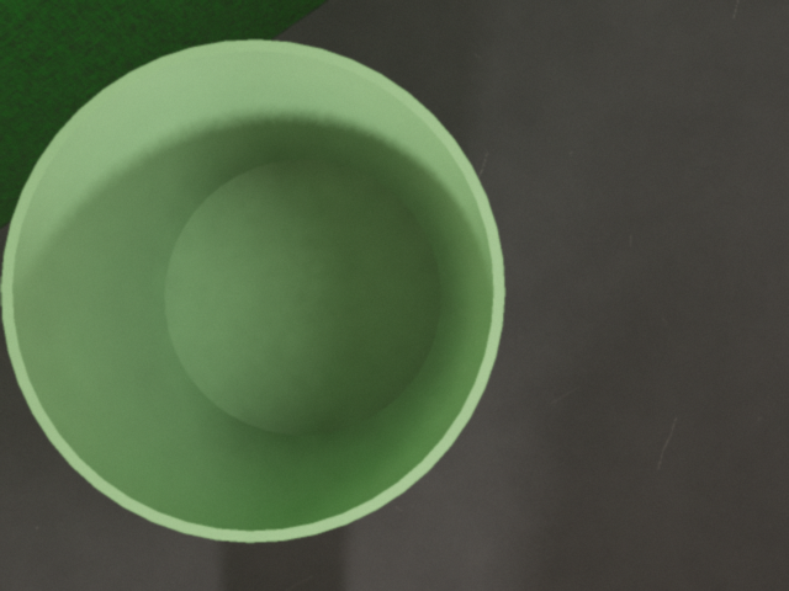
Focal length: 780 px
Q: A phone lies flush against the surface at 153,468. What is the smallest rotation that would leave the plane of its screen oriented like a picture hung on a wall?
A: 2 degrees
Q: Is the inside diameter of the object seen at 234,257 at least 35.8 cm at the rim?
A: No
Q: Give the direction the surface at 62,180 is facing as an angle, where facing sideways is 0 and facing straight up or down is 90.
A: 1 degree
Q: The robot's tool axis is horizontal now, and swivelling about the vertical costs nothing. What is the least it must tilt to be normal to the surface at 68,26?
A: 0 degrees
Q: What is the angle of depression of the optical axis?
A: 89 degrees
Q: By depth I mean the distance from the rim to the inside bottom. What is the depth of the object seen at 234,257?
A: 17.0 cm
